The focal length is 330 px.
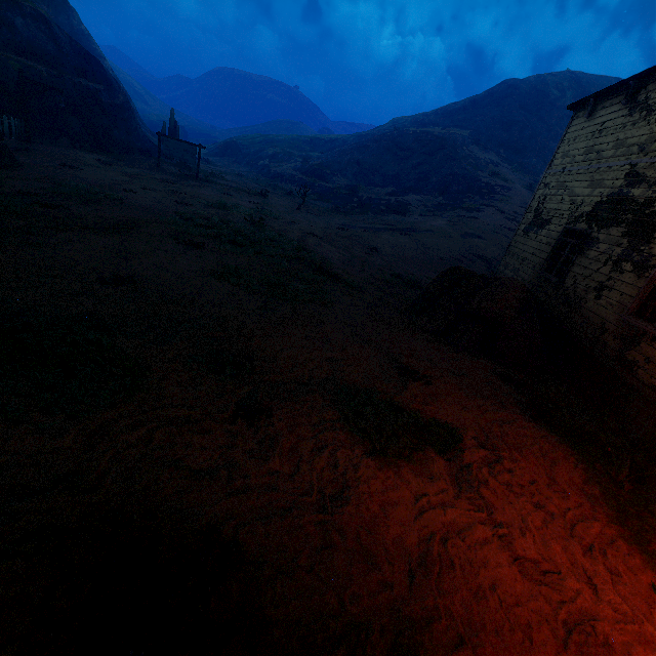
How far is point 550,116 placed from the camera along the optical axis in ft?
135

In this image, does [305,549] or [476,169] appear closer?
[305,549]

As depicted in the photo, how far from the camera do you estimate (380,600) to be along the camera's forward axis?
2613 mm

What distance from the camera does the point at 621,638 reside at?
2.85 meters

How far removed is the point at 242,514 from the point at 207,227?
10876mm

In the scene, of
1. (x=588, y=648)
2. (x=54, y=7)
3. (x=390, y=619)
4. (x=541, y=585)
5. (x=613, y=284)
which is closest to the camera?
(x=390, y=619)

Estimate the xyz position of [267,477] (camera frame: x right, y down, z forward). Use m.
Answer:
(-0.62, 1.51, 3.32)

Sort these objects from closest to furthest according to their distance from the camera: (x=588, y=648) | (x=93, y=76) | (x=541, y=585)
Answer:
(x=588, y=648) < (x=541, y=585) < (x=93, y=76)

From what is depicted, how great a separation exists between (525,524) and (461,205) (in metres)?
28.1

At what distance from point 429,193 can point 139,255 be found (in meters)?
29.4

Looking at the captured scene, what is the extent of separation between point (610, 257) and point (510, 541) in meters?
7.43

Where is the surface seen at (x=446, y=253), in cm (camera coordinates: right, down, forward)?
(682, -428, 1891)

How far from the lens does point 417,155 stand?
120 feet

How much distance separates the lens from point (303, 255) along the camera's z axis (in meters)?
11.8

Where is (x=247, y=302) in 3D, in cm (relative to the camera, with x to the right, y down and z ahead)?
(-172, -54, 700)

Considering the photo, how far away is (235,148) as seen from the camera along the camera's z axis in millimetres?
50812

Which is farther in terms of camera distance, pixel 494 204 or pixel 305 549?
pixel 494 204

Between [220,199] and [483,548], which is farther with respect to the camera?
[220,199]

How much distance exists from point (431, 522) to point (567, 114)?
56.3m

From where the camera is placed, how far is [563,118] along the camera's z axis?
41281 millimetres

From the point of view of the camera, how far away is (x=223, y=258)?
9242mm

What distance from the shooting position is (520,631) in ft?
8.77

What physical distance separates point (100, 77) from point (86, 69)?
0.85 meters
